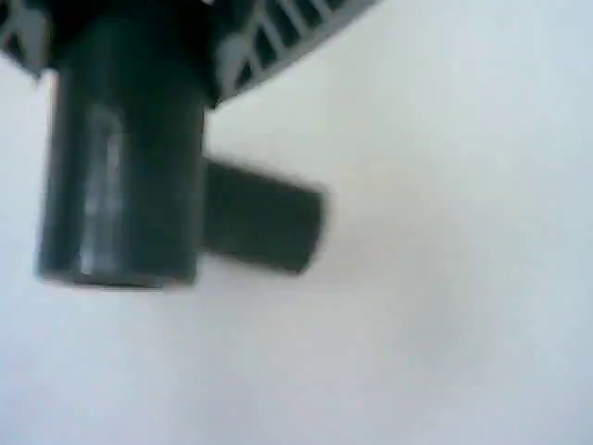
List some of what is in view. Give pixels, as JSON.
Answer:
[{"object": "sleeve", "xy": [119, 185]}]

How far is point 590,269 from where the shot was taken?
183 millimetres

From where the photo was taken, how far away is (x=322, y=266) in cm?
21.2

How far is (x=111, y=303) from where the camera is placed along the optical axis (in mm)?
246

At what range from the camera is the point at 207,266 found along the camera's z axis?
22.9cm
